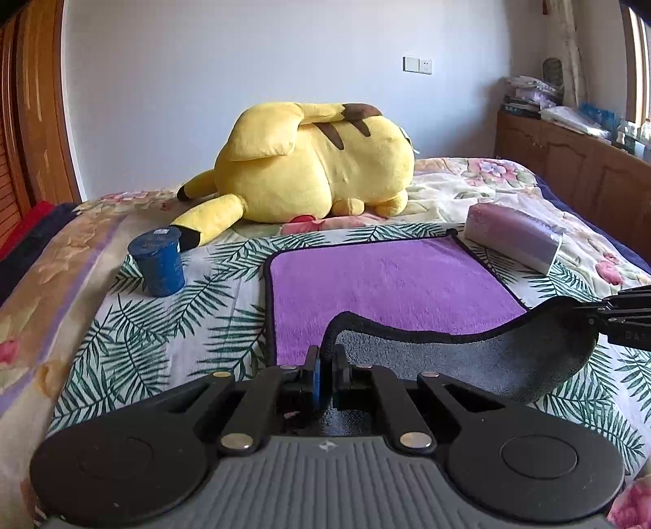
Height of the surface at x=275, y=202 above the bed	3.0 centimeters
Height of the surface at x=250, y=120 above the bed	16.7 centimeters
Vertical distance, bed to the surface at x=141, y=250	6.1 centimeters
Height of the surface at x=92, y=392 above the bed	0.0 centimeters
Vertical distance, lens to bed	19.8 centimeters
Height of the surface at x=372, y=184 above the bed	4.2 centimeters
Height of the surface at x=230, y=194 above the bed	5.0 centimeters
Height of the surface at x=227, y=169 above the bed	8.9 centimeters
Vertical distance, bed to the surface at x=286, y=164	8.9 centimeters
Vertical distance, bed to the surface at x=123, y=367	0.0 centimeters
